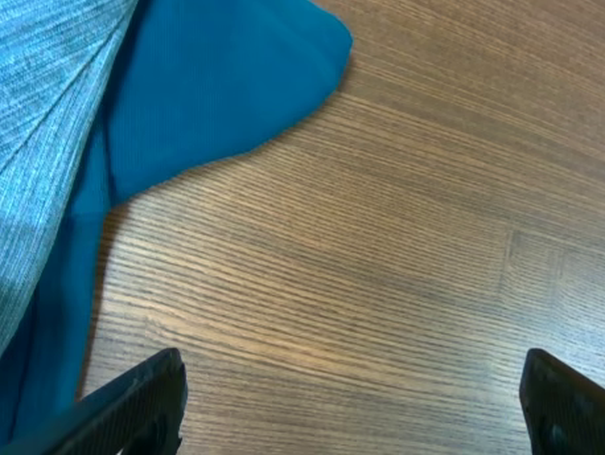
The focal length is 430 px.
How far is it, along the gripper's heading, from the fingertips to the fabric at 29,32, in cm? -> approximately 9 cm
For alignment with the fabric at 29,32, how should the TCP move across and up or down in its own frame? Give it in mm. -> left by 112 mm, up by 65 mm
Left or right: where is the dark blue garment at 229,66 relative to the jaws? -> left
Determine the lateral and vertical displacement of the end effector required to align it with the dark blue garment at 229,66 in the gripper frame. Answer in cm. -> left by 6 cm, up by 5 cm
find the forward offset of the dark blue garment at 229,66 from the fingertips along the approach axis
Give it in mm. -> approximately 131 mm
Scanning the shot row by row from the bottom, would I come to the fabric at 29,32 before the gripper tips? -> no
